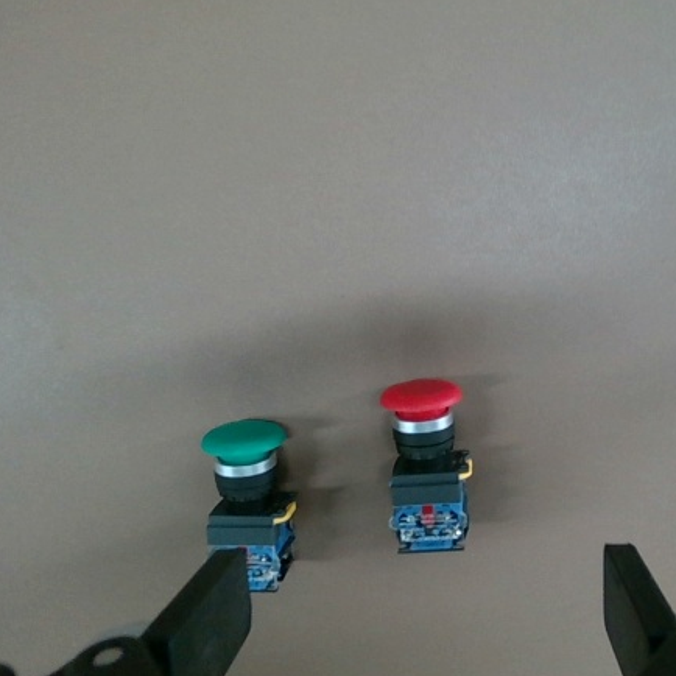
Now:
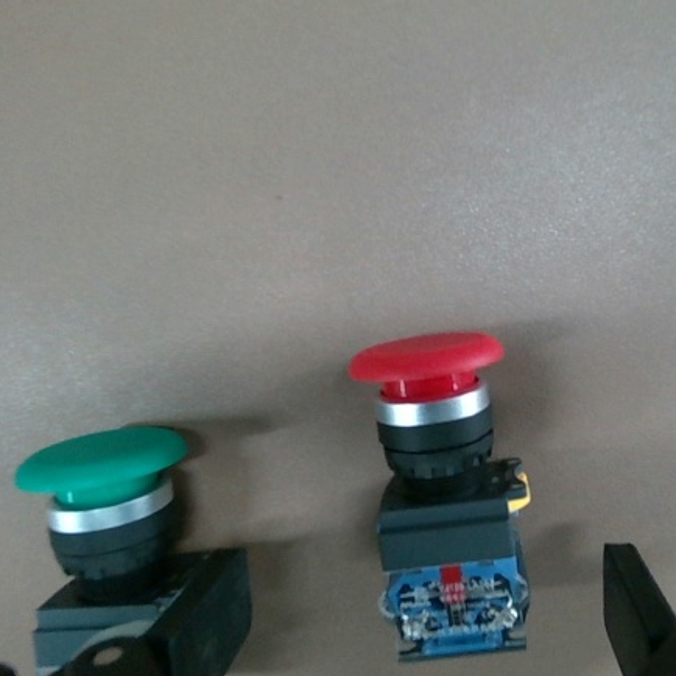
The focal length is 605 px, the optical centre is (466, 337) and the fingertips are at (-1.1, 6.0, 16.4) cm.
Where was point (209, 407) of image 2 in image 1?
[297, 411]
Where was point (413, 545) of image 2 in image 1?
[409, 494]
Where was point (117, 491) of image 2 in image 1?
[250, 458]
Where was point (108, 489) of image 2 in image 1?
[247, 456]
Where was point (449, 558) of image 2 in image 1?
[427, 501]
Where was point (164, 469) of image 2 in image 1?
[274, 448]
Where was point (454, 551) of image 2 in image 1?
[430, 498]
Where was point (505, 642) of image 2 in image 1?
[453, 546]
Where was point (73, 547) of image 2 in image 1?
[228, 484]
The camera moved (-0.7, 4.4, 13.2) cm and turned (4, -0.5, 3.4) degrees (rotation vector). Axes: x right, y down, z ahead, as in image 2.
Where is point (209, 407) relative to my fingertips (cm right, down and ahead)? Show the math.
Same point in image 1: (297, 411)
Lens distortion: small
Corrected for the turn = (297, 411) rotated by (-4, 0.5, -3.4) degrees = (307, 464)
Shift in x = 307 − 209 = 98 px
Pixels from centre = 307 − 466 = -159 px
Depth = (focal length × move right − pixels from centre × move ahead) / shift = (605 × (-0.7) − (-159) × 13.2) / 98 = (-423.5 − (-2098.8)) / 98 = 1675.3 / 98 = 17.1 cm
Right of the camera = (x − centre x) × depth / focal length = (209 − 466) × 17.1 / 605 = -7.3 cm
Down from the camera = (y − centre y) × depth / focal length = (407 − 337) × 17.1 / 605 = 2.0 cm
From the fingertips = (right, down, depth) − fingertips = (-7.3, 2.0, 17.1) − (-1.1, 6.0, 16.4) = (-6.2, -4.0, 0.7) cm
Between the fingers? no
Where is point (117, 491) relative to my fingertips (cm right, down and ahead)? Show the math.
Same point in image 1: (250, 458)
Lens distortion: small
Corrected for the turn = (250, 458) rotated by (-4, 0.5, -3.4) degrees = (261, 515)
Shift in x = 261 − 117 = 144 px
Pixels from centre = 261 − 466 = -205 px
Depth = (focal length × move right − pixels from centre × move ahead) / shift = (605 × (-0.7) − (-205) × 13.2) / 144 = (-423.5 − (-2706)) / 144 = 2282.5 / 144 = 15.9 cm
Right of the camera = (x − centre x) × depth / focal length = (117 − 466) × 15.9 / 605 = -9.2 cm
Down from the camera = (y − centre y) × depth / focal length = (491 − 337) × 15.9 / 605 = 4.0 cm
From the fingertips = (right, down, depth) − fingertips = (-9.2, 4.0, 15.9) − (-1.1, 6.0, 16.4) = (-8.1, -2.0, -0.5) cm
Between the fingers? no
